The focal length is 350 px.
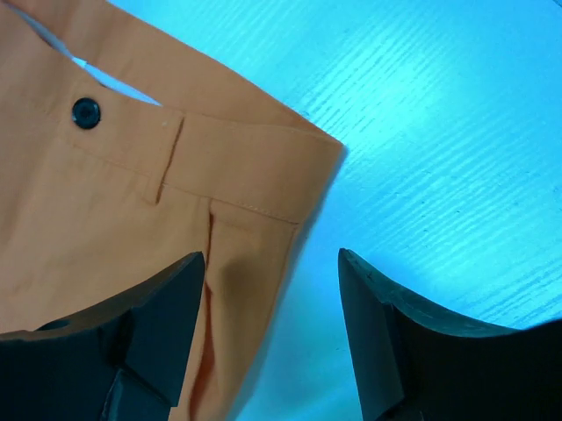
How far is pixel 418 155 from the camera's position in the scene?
160 mm

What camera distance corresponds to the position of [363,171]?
16.9cm

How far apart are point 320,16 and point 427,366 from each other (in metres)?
0.17

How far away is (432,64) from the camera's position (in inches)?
6.17

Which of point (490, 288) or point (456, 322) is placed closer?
point (456, 322)

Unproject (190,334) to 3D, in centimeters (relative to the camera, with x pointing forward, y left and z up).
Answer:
(12.4, 3.3, -4.4)

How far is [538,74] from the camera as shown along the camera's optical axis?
0.14 meters

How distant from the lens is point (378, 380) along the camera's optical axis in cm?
8.9

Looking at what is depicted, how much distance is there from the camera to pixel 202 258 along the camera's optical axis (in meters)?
0.15

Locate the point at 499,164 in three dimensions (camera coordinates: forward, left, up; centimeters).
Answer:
(14.9, -9.4, 2.1)

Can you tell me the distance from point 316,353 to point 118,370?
0.416ft

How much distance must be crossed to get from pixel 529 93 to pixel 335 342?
0.14 m

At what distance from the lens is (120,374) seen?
74 mm

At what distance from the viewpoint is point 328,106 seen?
0.569ft

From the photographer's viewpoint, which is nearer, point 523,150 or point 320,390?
point 523,150

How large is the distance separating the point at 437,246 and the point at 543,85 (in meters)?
0.08

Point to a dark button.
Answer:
(85, 112)

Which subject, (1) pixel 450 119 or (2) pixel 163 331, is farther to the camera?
(1) pixel 450 119
